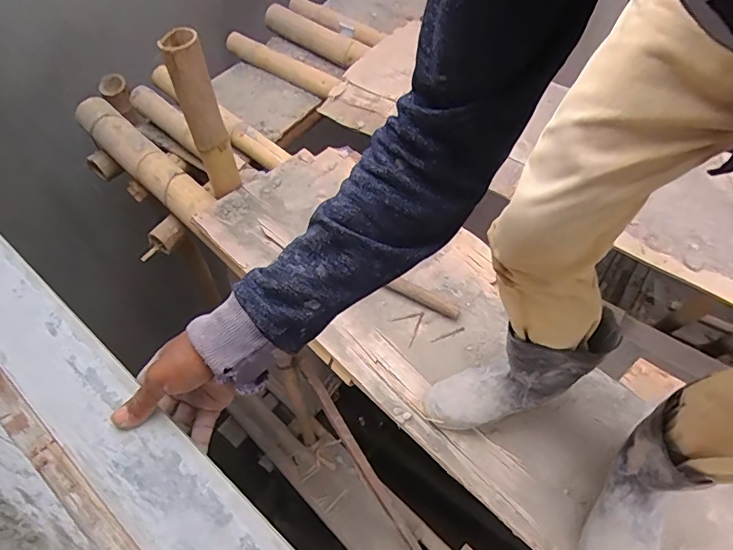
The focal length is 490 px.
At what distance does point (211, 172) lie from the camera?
1.07 m

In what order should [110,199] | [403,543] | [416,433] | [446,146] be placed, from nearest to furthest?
[446,146] < [416,433] < [110,199] < [403,543]

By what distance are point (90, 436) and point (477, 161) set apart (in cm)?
38.3

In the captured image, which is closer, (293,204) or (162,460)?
(162,460)

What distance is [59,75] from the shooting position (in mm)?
1436

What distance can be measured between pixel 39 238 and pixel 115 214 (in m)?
0.41

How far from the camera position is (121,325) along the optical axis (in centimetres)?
200.6

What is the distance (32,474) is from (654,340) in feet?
8.96

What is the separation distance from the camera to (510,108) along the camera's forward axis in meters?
0.35

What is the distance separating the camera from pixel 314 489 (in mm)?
2424

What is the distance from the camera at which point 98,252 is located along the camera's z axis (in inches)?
77.90

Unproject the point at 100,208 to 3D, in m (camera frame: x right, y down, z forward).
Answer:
(-1.086, -0.270, 1.943)

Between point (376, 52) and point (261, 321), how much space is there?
122.7cm

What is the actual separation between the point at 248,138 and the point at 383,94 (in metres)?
0.39

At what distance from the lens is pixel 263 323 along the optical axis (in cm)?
38.4

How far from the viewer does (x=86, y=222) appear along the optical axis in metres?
1.89

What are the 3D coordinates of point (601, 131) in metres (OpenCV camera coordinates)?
(0.223, -0.137, 0.487)

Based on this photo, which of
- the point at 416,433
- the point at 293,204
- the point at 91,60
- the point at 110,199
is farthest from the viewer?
the point at 110,199

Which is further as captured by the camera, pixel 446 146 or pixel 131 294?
pixel 131 294

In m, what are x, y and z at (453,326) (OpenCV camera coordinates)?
(0.173, 0.105, 0.994)

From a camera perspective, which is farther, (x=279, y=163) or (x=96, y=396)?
(x=279, y=163)

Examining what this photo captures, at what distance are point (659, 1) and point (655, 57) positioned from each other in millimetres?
48

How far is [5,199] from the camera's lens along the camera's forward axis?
5.123 feet
